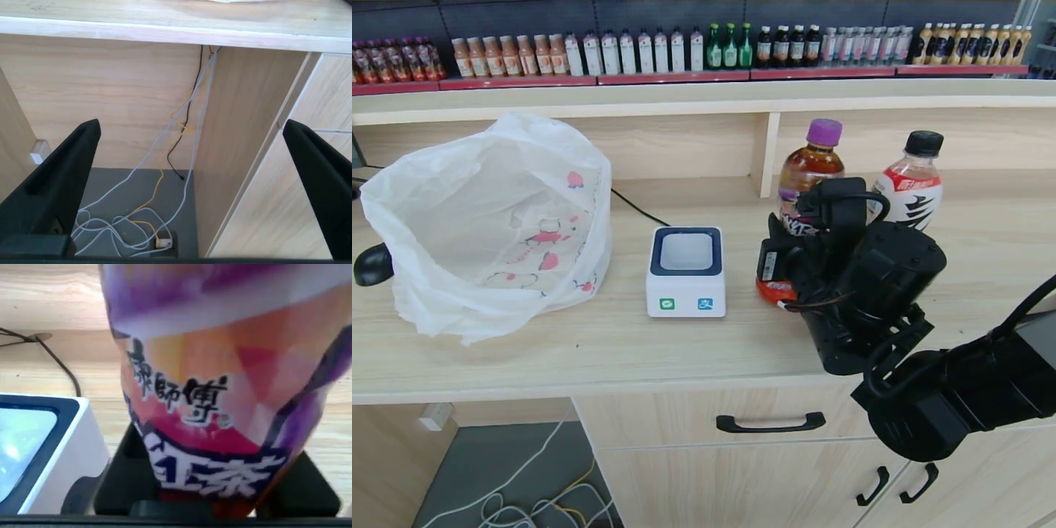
How far from the spot at pixel (62, 362) is the scanner at (11, 447), in cm? Leave out the unit. Answer: 26.2
Give me the depth of the scanner at (11, 447). Use cm. Leave out the unit. Answer: 15.1
I want the depth gap: how far behind the spot at pixel (10, 464) is the spot at pixel (96, 358), in cm? Leave out the unit. Answer: 25.5
Give the depth of the spot at pixel (62, 362) relative to the camera. Use cm. Leave out the unit. Answer: 38.7
distance camera the spot at pixel (18, 370)
Use cm. Leave out the unit. Answer: 37.8
What's the camera's distance to the spot at pixel (85, 311), in cm? Leave out the unit. Answer: 46.9
From the camera, how far is the spot at pixel (7, 483), in cm? Leave out the unit. Answer: 13.2
